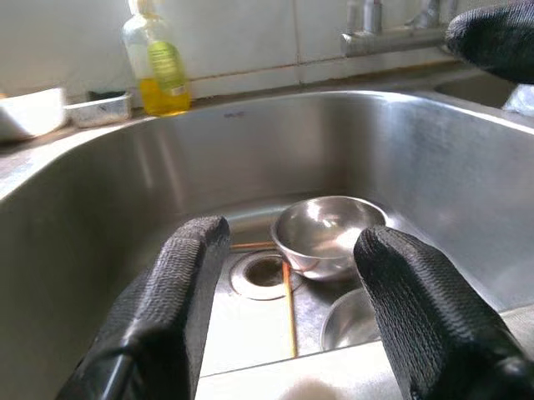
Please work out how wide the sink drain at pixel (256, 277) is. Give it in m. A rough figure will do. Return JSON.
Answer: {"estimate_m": 0.08}
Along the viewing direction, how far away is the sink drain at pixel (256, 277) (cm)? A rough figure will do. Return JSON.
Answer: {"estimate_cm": 49}
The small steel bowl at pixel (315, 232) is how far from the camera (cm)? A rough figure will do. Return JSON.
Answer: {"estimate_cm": 48}
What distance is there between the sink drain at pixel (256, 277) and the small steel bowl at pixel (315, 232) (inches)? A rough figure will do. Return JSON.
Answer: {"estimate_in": 4}
